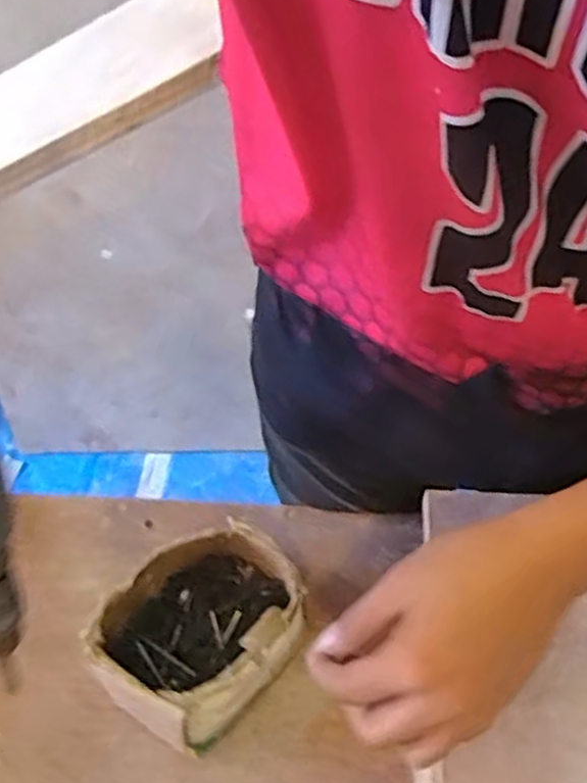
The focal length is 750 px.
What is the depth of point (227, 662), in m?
0.508
